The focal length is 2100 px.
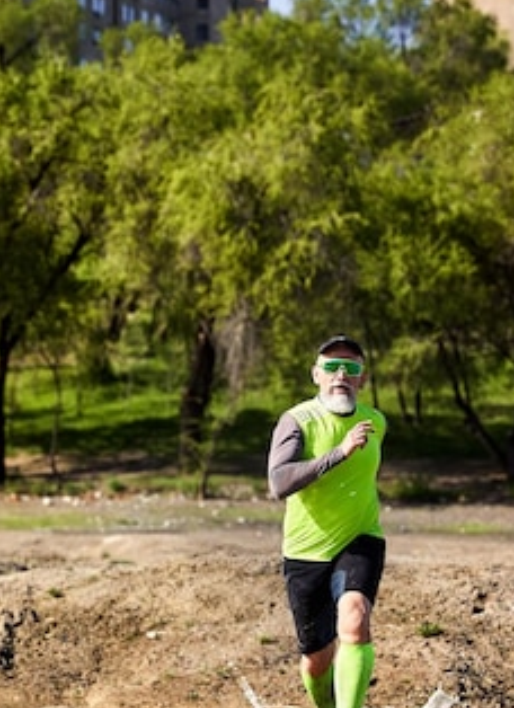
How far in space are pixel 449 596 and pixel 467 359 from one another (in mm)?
25207

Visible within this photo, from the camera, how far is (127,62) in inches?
1880

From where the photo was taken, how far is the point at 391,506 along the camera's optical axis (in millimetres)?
37062

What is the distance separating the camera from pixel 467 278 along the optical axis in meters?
39.2

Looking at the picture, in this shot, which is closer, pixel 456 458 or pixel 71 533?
pixel 71 533

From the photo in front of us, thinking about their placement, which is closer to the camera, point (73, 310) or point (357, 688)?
point (357, 688)

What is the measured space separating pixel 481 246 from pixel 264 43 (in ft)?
81.8

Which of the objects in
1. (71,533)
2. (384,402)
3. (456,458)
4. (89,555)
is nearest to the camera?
(89,555)

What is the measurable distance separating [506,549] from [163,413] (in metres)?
24.5

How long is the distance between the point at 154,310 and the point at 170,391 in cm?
1022

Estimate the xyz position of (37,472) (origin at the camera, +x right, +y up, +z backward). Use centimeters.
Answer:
(-455, -245, -4341)

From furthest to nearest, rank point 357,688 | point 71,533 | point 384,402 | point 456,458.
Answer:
point 384,402 > point 456,458 > point 71,533 > point 357,688

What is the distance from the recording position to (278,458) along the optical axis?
10.5 meters

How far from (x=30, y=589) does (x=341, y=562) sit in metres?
7.08

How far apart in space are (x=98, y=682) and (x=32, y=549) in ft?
30.5

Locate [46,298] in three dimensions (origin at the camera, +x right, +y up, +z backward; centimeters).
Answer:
(-418, 109, -4174)

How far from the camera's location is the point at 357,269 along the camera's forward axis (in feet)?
125

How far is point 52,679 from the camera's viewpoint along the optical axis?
15112mm

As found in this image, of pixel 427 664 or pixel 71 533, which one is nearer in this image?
pixel 427 664

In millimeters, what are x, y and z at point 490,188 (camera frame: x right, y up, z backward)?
(4339, 3079, -39213)

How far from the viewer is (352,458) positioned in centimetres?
1050

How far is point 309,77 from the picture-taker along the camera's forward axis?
57.0 meters

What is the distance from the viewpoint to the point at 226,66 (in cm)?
5036
